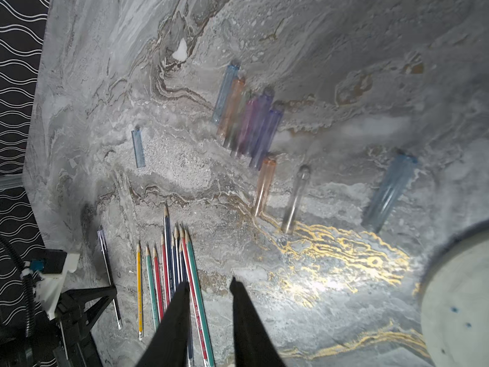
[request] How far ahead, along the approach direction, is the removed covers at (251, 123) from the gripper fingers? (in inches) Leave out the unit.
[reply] 4.6
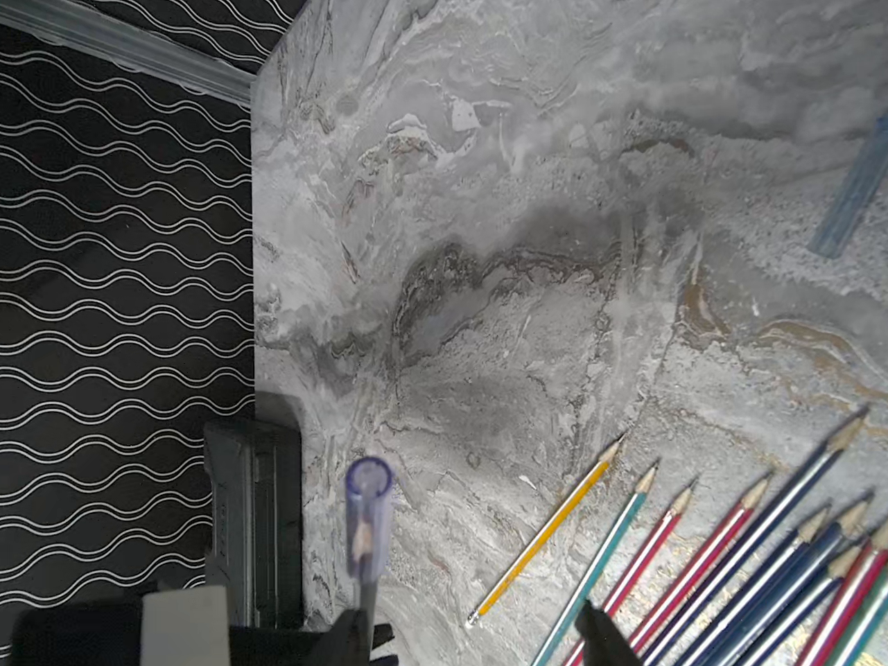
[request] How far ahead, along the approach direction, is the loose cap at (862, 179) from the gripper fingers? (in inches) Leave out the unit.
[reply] 5.1
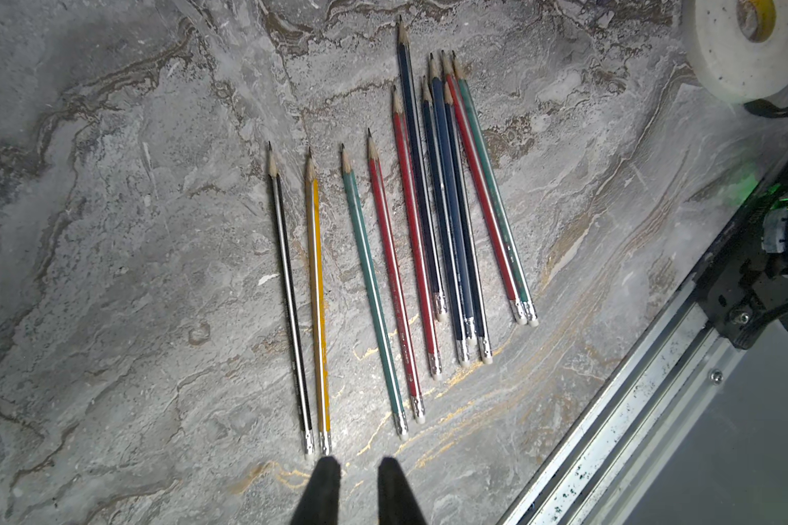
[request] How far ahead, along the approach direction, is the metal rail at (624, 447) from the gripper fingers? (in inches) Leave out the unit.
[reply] 5.2
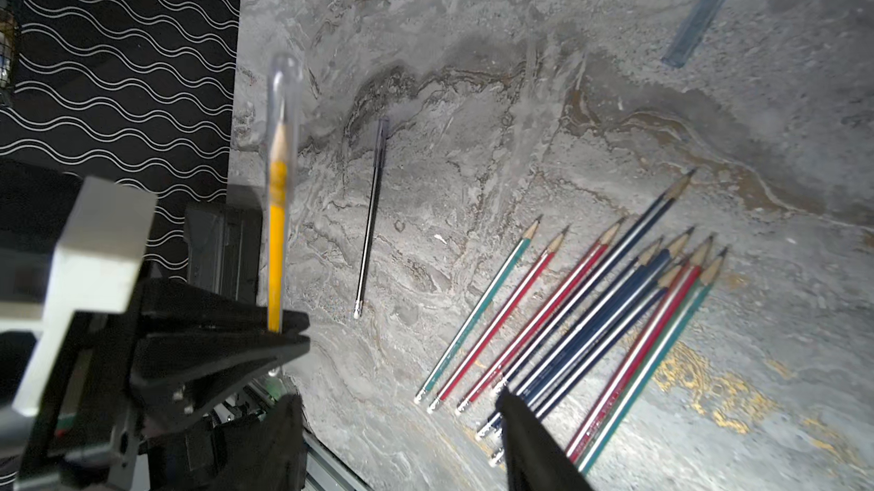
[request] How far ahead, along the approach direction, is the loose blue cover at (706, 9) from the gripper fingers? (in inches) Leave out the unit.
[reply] 6.2
